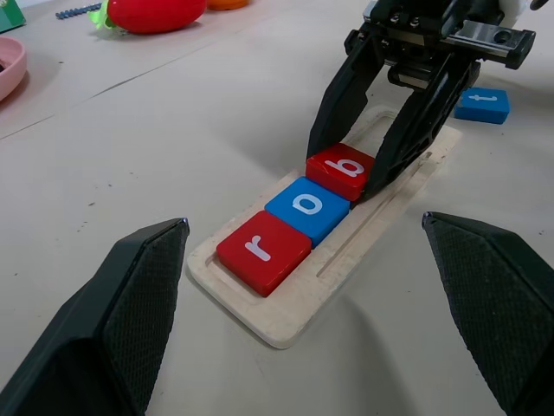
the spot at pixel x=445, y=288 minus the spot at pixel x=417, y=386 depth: -21mm
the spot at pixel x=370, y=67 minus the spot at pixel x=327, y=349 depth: 59mm
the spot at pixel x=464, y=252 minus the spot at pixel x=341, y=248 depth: -69mm
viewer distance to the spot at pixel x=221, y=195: 185mm
